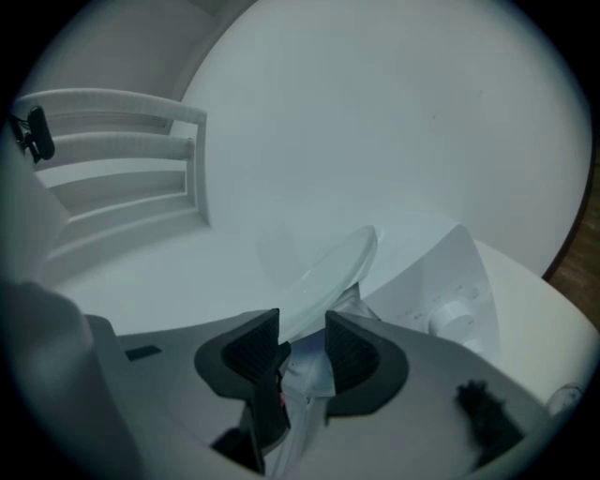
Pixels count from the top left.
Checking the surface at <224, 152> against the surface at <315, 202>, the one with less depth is the surface at <315, 202>.
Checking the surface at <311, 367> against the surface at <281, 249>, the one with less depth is the surface at <311, 367>.
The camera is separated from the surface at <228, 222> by 694 mm.
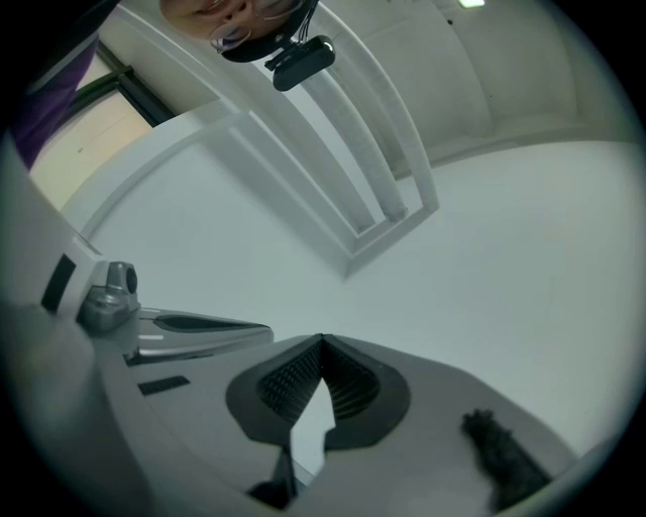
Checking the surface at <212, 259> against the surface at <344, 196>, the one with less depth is the surface at <212, 259>.
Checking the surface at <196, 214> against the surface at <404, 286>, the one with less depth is the surface at <196, 214>.
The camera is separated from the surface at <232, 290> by 434 mm.
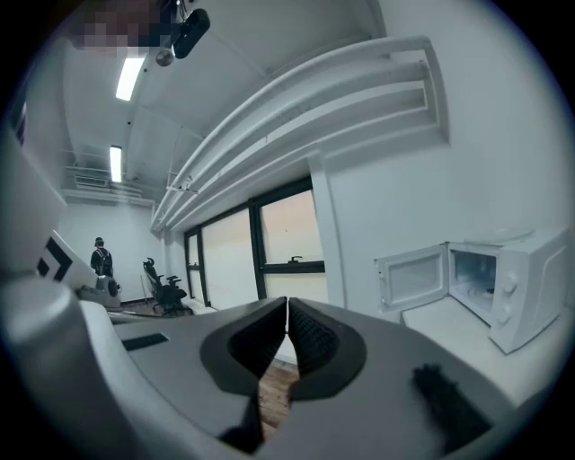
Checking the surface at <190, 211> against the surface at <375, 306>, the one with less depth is the surface at <375, 306>.
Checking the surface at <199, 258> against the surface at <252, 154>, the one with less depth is the surface at <252, 154>.
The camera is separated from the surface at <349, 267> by 839 mm.
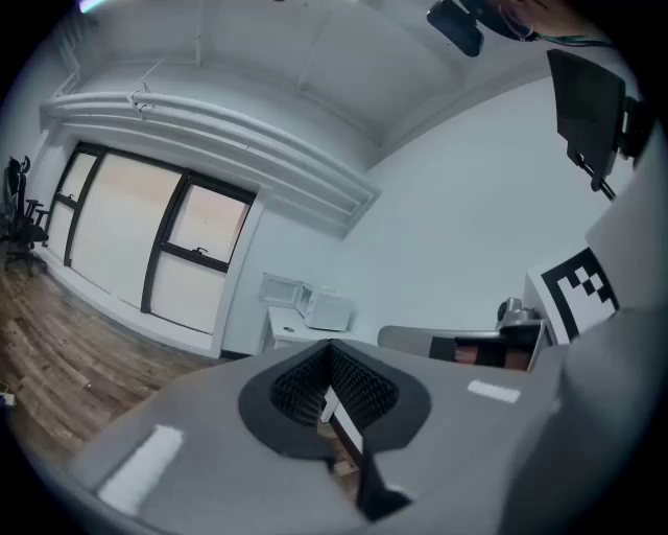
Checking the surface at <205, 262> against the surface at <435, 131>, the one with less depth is the surface at <435, 131>.
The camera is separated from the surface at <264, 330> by 1468 mm.
